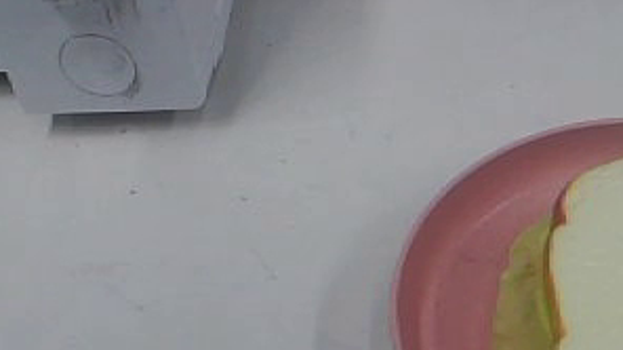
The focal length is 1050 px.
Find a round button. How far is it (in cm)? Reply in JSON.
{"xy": [97, 66], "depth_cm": 50.6}
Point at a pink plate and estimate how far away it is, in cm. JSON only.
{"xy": [453, 260], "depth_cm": 46.1}
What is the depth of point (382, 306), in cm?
45.8
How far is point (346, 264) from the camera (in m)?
0.476
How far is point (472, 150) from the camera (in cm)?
51.9
